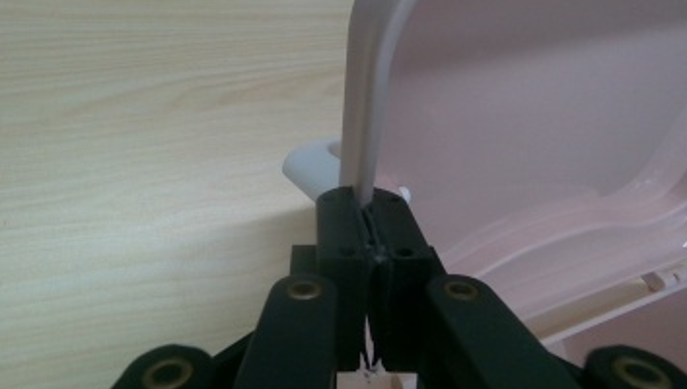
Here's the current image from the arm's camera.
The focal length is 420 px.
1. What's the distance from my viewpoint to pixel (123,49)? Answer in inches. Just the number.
11
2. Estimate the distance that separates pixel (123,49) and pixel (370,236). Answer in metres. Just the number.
0.28
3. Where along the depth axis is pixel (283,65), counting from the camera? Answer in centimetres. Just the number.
32
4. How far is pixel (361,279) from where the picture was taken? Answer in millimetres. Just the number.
80
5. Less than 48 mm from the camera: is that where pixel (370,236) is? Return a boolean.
False
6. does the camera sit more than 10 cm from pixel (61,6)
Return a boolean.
True
